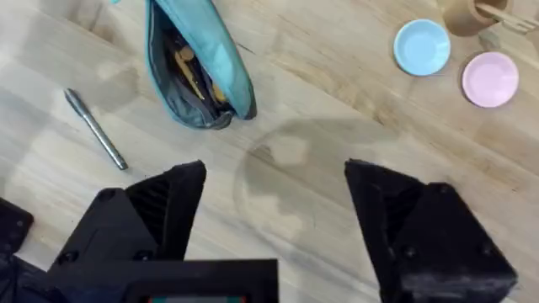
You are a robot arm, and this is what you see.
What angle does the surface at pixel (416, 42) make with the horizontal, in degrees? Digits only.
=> 1
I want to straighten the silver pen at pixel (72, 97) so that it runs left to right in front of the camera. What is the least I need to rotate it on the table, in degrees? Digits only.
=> 55
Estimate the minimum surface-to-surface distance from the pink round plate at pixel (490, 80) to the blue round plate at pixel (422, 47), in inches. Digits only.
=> 1.2
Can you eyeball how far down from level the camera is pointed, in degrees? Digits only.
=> 85
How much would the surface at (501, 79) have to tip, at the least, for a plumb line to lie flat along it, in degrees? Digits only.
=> 83
